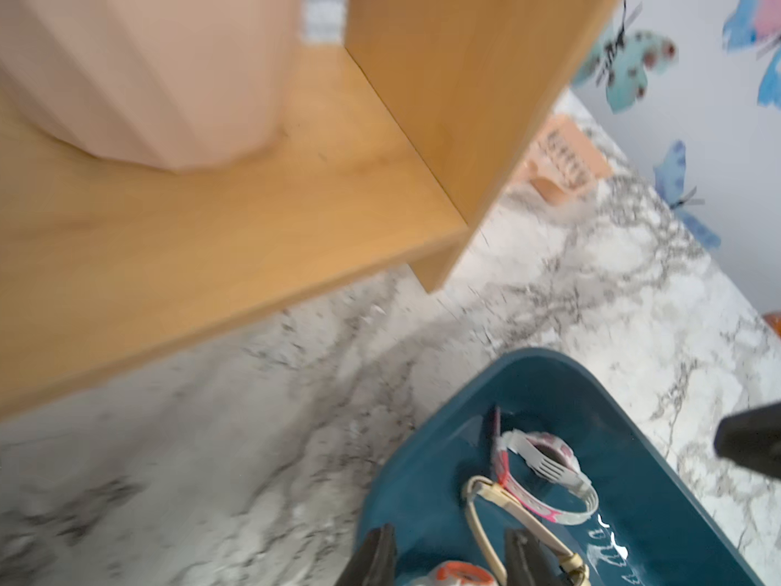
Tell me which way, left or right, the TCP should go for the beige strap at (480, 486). right
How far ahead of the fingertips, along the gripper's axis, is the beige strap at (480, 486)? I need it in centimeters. 9
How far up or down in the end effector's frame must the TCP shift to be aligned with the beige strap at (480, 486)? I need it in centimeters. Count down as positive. 8
